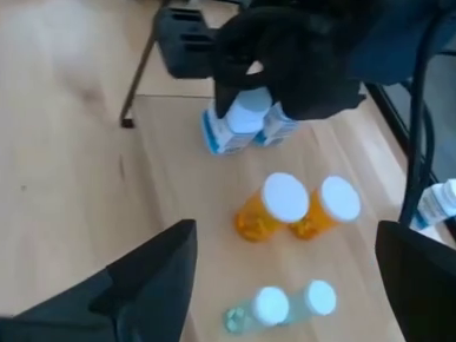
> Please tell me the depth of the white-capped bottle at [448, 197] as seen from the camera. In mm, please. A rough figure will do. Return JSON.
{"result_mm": 527}
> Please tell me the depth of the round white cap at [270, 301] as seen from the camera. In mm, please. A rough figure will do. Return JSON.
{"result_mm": 272}
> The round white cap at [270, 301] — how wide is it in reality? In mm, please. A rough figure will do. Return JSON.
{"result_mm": 27}
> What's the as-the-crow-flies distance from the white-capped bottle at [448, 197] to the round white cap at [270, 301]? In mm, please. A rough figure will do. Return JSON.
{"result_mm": 366}
